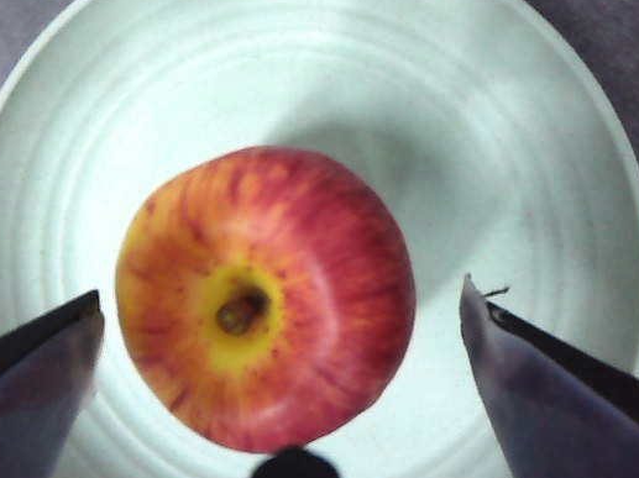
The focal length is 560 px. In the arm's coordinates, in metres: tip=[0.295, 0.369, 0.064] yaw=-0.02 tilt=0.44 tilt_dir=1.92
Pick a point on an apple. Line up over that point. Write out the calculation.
Apple: at (265, 299)
Where the gripper would land: (286, 305)
Error right in the picture ≈ -0.003 m
Error up in the picture ≈ 0.003 m
Picture right, in the arm's axes = (cos(yaw), sin(yaw)) = (cos(-0.02), sin(-0.02)) = (1.000, -0.020)
Picture up, in the arm's axes = (-sin(yaw), cos(yaw)) = (0.020, 1.000)
Move = error right × picture right + error up × picture up = -0.003 × (1.000, -0.020) + 0.003 × (0.020, 1.000) = (-0.003, 0.003) m
Target = tip + move = (0.295, 0.369) + (-0.003, 0.003) = (0.292, 0.372) m
Distance to move = √((-0.003)² + 0.003²) = 0.004 m
Already lined up (within 0.02 m)? 0.004 < 0.02, so yes
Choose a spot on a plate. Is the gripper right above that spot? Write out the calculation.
Plate: at (473, 100)
Where the gripper would land: (286, 305)
Error right in the picture ≈ 0.051 m
Error up in the picture ≈ 0.059 m
Picture right, in the arm's axes = (cos(yaw), sin(yaw)) = (cos(-0.02), sin(-0.02)) = (1.000, -0.020)
Picture up, in the arm's axes = (-sin(yaw), cos(yaw)) = (0.020, 1.000)
Move = error right × picture right + error up × picture up = 0.051 × (1.000, -0.020) + 0.059 × (0.020, 1.000) = (0.052, 0.058) m
Target = tip + move = (0.295, 0.369) + (0.052, 0.058) = (0.347, 0.427) m
Distance to move = √(0.052² + 0.058²) = 0.078 m
Lined up (within 0.02 m)? 0.078 ≥ 0.02, so no
